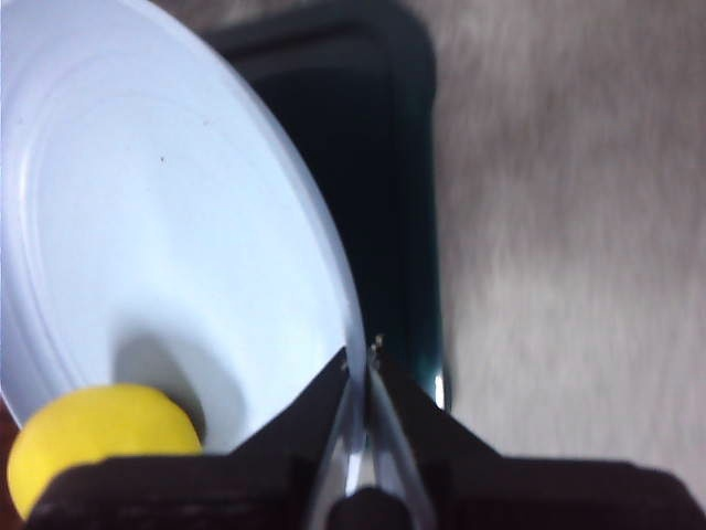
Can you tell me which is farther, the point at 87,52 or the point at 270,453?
the point at 87,52

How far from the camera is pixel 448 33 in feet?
0.533

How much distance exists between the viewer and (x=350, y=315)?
0.112 meters

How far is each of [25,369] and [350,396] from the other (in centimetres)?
18.1

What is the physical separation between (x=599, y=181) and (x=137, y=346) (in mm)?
176

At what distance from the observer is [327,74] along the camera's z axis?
176 mm

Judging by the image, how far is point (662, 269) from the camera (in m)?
0.148

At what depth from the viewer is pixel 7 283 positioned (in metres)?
0.213

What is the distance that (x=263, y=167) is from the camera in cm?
13.5

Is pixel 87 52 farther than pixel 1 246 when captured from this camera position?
No

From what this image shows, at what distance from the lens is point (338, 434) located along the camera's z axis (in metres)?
0.094

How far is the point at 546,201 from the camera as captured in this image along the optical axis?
159 millimetres

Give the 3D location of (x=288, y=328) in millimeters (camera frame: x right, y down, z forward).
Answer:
(-22, 20, 152)

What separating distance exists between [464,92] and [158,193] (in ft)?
0.350

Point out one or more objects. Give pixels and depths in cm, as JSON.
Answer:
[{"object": "plate", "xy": [167, 221], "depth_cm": 16.9}, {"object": "lemon", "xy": [100, 443], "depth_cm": 16.7}]

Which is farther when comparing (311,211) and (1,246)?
(1,246)

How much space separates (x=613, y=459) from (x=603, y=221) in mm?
79

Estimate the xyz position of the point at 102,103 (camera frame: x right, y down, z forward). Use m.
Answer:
(-0.083, -0.051, 0.160)
